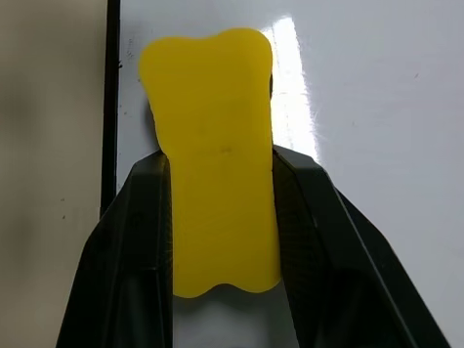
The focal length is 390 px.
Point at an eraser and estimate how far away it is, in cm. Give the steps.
Pixel: (215, 149)
Edge pixels: (203, 38), (222, 283)
Apparent size = sqrt((222 - 203)^2 + (283 - 38)^2) = 246 px
True size ≈ 6.0 cm
Distance = focal length * true size / apparent size = 390 * 6.0 / 246 = 9.5 cm
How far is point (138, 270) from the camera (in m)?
0.061
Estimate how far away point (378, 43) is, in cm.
12.3
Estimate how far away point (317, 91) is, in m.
0.120
